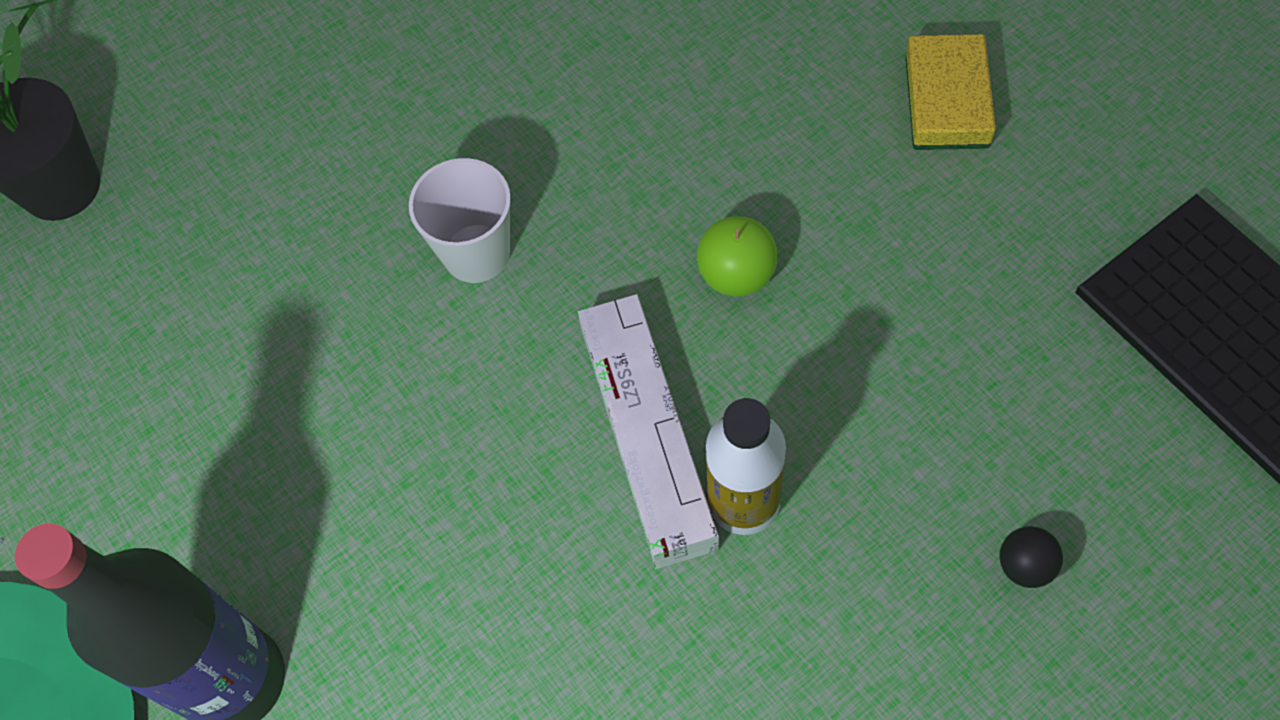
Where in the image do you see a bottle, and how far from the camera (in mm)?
(745, 468), 904 mm

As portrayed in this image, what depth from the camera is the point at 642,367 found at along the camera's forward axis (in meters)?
1.032

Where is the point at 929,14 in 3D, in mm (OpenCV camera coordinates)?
(249, -297, 1198)

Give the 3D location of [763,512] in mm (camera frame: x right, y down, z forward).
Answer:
(86, 107, 974)

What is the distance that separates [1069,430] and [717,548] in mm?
277

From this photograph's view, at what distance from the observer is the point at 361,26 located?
1228 millimetres

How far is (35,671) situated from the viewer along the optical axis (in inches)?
39.09

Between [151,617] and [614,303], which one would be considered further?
[614,303]

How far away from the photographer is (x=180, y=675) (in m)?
0.836

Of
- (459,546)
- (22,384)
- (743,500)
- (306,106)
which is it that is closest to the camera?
(743,500)

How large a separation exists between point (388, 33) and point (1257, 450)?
2.574ft

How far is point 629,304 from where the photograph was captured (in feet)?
3.461

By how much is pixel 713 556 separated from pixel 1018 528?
0.215 metres

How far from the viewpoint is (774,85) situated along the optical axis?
1176 mm

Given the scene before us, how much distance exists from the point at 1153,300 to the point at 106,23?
3.031 ft

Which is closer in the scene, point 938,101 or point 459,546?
point 459,546

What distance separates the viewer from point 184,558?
1027 mm

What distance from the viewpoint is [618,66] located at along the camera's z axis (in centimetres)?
119.4
